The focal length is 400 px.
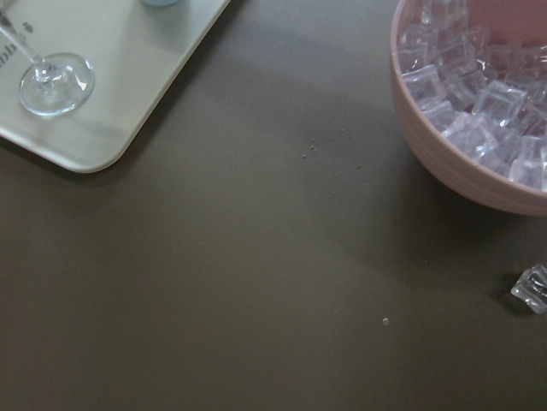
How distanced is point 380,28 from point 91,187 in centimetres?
30.9

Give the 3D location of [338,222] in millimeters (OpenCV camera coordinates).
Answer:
(50, 11, 311)

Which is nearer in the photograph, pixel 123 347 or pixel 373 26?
pixel 123 347

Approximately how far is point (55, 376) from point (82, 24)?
0.341 m

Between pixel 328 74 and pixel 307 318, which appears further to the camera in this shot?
pixel 328 74

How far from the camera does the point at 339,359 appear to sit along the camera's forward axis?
0.884 ft

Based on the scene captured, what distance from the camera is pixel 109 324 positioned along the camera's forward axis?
0.294 m

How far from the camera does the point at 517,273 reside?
0.280m

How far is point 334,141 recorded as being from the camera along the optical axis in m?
0.343

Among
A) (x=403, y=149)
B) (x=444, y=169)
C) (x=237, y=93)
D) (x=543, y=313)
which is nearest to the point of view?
(x=444, y=169)

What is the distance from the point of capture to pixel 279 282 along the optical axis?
29.6cm

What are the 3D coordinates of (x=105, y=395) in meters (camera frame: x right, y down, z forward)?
(-0.116, 0.129, 0.274)

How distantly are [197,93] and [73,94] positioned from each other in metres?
0.117

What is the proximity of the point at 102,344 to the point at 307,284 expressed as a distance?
155 mm

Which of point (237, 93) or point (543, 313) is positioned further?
point (237, 93)

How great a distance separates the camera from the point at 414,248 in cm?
29.6

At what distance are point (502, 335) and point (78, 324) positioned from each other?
0.301 metres

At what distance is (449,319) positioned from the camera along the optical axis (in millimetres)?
273

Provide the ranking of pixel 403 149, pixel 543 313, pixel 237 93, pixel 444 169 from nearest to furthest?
1. pixel 444 169
2. pixel 543 313
3. pixel 403 149
4. pixel 237 93

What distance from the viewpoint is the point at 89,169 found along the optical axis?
1.136 feet

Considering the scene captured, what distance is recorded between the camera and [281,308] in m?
0.288

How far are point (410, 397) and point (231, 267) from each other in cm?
15.1

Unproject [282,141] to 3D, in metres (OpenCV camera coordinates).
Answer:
(0.007, -0.058, 0.346)
